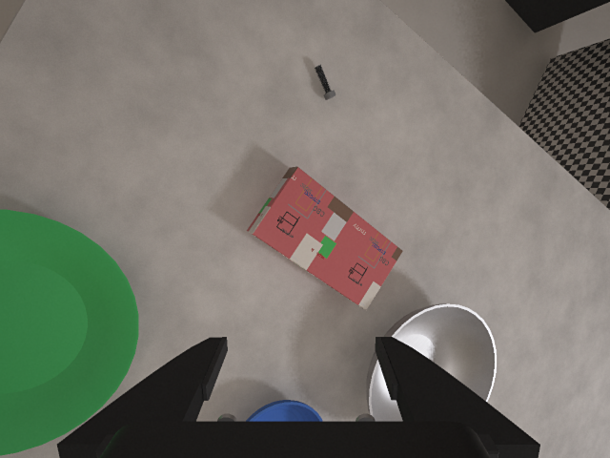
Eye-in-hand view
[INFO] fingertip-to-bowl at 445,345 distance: 38.9 cm
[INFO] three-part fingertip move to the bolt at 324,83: right: 2.0 cm, then up: 14.3 cm, then forward: 26.1 cm
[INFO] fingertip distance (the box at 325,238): 22.4 cm
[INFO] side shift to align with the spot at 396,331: right: 10.0 cm
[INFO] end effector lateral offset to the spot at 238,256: left: 6.9 cm
